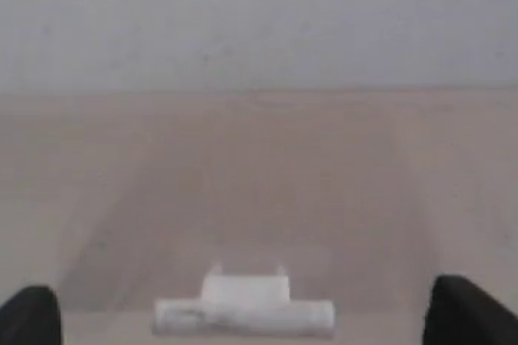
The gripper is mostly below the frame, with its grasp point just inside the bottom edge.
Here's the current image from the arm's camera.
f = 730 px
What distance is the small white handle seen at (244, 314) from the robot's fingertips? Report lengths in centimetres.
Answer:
0.3 cm.
